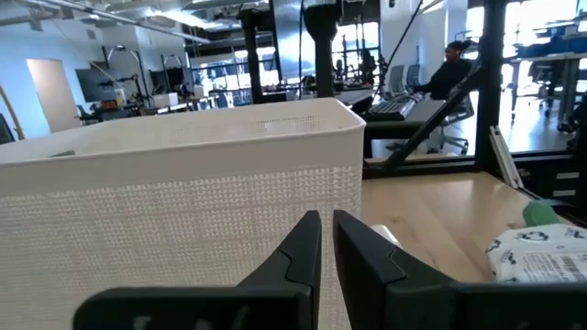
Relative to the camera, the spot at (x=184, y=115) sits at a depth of 45.3 cm.
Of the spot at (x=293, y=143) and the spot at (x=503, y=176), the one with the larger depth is the spot at (x=503, y=176).
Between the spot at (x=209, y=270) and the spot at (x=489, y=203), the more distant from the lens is the spot at (x=489, y=203).
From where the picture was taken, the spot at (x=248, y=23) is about 120.3 cm away.
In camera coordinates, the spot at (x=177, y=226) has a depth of 21.6 cm.
